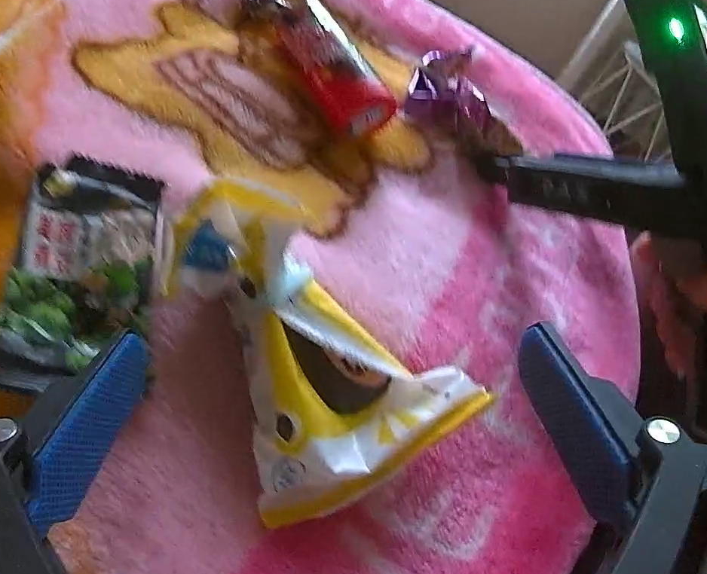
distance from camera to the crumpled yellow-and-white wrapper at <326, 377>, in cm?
13.1

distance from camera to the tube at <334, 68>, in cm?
21.2

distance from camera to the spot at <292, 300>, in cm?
13.1

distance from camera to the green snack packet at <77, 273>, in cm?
11.7

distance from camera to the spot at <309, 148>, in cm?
21.2

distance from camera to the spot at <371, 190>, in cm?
20.8

